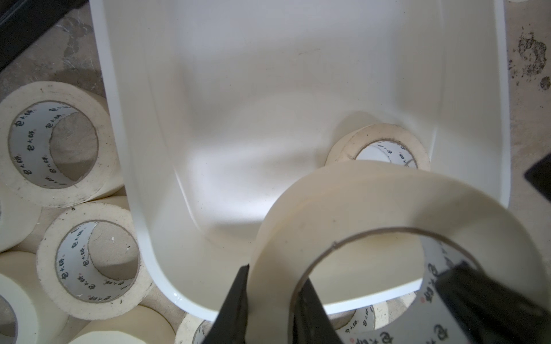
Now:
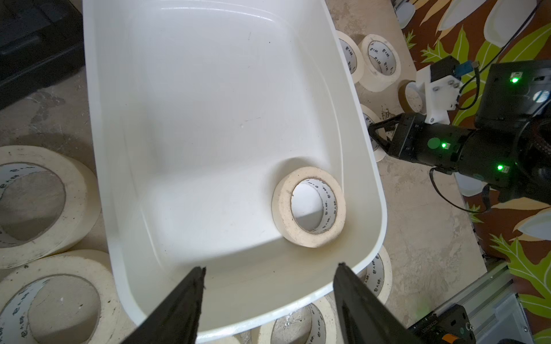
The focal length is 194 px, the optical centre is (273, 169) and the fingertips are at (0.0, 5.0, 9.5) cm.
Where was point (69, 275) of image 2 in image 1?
[109, 222]
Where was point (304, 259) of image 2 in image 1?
[370, 251]
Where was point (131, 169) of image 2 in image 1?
[158, 116]
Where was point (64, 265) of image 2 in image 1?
[104, 212]
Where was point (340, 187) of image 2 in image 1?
[427, 155]
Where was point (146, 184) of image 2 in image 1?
[178, 136]
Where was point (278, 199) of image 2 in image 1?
[334, 164]
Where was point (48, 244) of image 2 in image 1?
[88, 190]
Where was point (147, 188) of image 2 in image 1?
[179, 140]
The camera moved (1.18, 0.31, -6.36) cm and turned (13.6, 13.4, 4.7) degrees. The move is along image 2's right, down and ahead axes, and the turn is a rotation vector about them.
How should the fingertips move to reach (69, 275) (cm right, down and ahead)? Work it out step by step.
Match in image 1: (109, 222)
Lens distortion: small
With the camera's turn undone = (109, 222) rotated by (-13.6, -13.4, -4.7) degrees = (-14, 326)
Shift in x = -14 - 69 = -83 px
Pixels from centre = -14 - 273 = -287 px
Depth = (focal length * move right - pixels from centre * move ahead) / shift = (194 * 1.18 - (-287) * (-6.36)) / (-83) = (228.92 - 1825.32) / (-83) = -1596.4 / (-83) = 19.2 cm
Right of the camera ~ -20.4 cm
Down from the camera ~ 9.9 cm
From the fingertips = (right, down, depth) - fingertips = (-20.4, 9.9, 19.2) - (0.0, 5.0, 9.5) = (-20.4, 4.9, 9.7) cm
Would closing now pinch that exact spot? no
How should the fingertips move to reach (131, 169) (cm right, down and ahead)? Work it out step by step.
Match in image 1: (158, 116)
Lens distortion: small
With the camera's turn undone = (158, 116) rotated by (-13.6, -13.4, -4.7) degrees = (88, 171)
Shift in x = 88 - 131 = -43 px
Pixels from centre = 88 - 273 = -185 px
Depth = (focal length * move right - pixels from centre * move ahead) / shift = (194 * 1.18 - (-185) * (-6.36)) / (-43) = (228.92 - 1176.6) / (-43) = -947.68 / (-43) = 22.0 cm
Right of the camera = (x - centre x) * depth / focal length = (131 - 273) * 22.0 / 194 = -16.1 cm
Down from the camera = (y - centre y) * depth / focal length = (169 - 169) * 22.0 / 194 = 0.0 cm
From the fingertips = (right, down, depth) - fingertips = (-16.1, 0.0, 22.0) - (0.0, 5.0, 9.5) = (-16.1, -5.0, 12.5) cm
Would closing now pinch that exact spot? no
